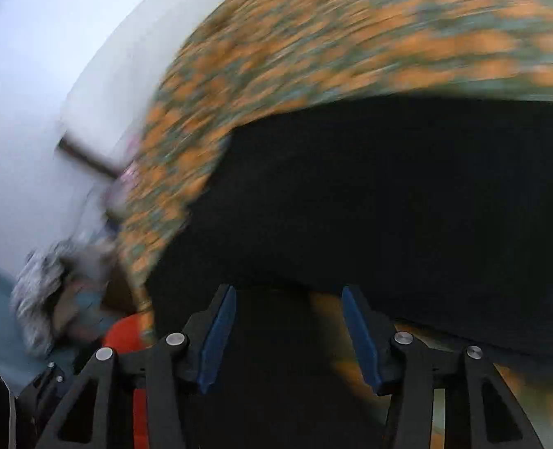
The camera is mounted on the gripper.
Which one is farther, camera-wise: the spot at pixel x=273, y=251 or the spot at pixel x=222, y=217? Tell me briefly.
That's the spot at pixel x=222, y=217.
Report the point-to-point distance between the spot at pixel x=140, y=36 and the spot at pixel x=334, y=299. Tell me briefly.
Straight line: 99.5 cm.
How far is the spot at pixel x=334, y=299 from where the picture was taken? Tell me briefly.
Roughly 17.7 cm from the viewpoint.
